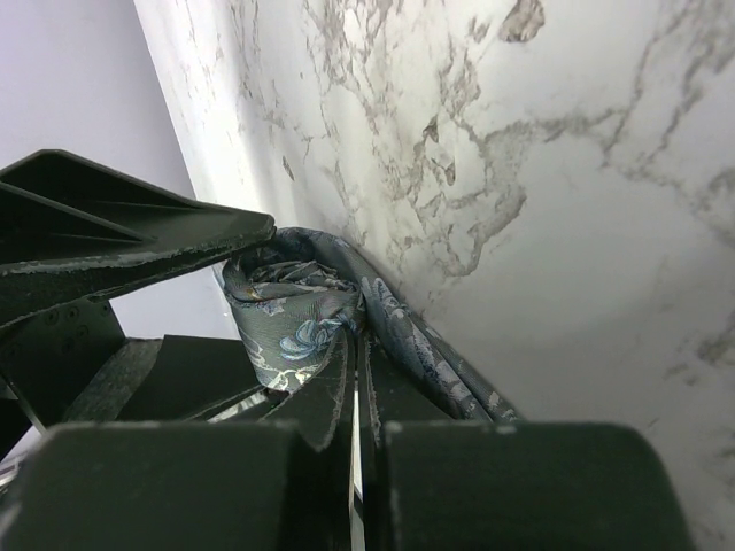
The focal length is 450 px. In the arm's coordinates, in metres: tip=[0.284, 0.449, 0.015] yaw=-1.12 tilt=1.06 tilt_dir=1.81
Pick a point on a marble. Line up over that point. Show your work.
Marble: at (524, 160)
Spot straight below the gripper: (359, 338)
Gap right in the picture ≈ 0.045 m
Gap up in the picture ≈ 0.080 m
Picture right, in the arm's axes = (cos(yaw), sin(yaw)) = (cos(-1.12), sin(-1.12)) = (0.436, -0.900)
Picture up, in the arm's axes = (-sin(yaw), cos(yaw)) = (0.900, 0.436)
Move = gap right · picture right + gap up · picture up = 0.045 · (0.436, -0.900) + 0.080 · (0.900, 0.436) = (0.092, -0.006) m
Target = tip + move = (0.284, 0.449) + (0.092, -0.006) = (0.376, 0.443) m
Distance to move = √(0.092² + (-0.006)²) = 0.092 m
Lined up before moving (within 0.02 m)? 0.092 ≥ 0.02, so no
